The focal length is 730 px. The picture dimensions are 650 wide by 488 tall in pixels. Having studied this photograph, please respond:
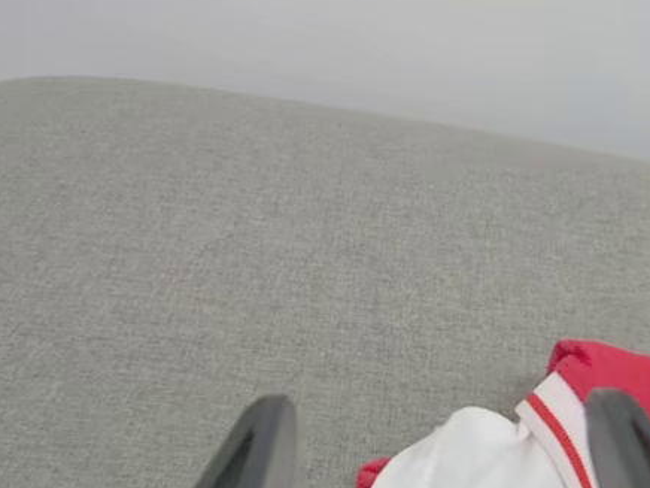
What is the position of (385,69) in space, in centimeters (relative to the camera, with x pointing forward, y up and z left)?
(60.3, 14.0, -5.1)

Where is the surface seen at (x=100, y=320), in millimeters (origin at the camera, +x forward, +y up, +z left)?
(301, -30, 86)

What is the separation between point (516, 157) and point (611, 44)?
22.4 cm

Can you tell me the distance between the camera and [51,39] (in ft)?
2.079

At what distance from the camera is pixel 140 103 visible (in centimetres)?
46.4

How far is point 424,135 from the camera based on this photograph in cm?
42.8

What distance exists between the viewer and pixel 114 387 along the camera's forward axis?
0.894 feet

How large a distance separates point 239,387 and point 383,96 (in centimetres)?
39.4

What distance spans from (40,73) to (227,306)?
0.429 metres

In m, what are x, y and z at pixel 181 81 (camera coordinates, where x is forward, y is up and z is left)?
(0.638, 0.132, 0.114)

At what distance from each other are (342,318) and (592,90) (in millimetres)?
393

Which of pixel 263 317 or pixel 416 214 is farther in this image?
pixel 416 214

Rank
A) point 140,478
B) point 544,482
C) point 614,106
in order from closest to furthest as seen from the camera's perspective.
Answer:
point 544,482 < point 140,478 < point 614,106

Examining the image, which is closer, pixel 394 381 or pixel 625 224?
pixel 394 381

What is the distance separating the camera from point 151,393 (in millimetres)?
269

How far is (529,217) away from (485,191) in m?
0.030

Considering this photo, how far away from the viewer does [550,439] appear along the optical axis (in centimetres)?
21.3

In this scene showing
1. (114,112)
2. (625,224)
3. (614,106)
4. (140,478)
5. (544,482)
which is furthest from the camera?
(614,106)

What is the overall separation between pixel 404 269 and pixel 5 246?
0.567 ft

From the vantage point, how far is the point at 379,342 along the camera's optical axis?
28.8cm

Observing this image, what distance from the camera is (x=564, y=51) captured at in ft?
1.877

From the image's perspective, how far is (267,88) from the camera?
62.9 cm

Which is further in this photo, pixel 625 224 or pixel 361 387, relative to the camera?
pixel 625 224
